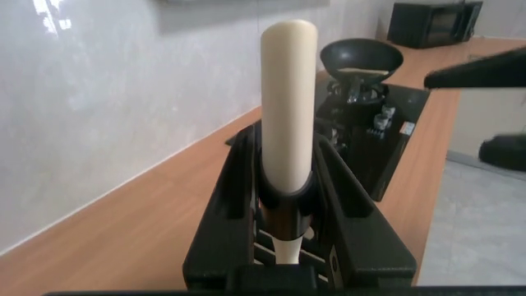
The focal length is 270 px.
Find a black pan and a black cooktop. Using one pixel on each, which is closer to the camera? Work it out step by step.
Black pan: pixel (357, 53), depth ≈ 100.5 cm
Black cooktop: pixel (366, 122), depth ≈ 74.5 cm
Comparison: 74.5 < 100.5
Answer: black cooktop
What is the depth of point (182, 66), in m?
0.625
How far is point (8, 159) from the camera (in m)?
0.450
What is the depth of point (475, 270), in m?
1.169
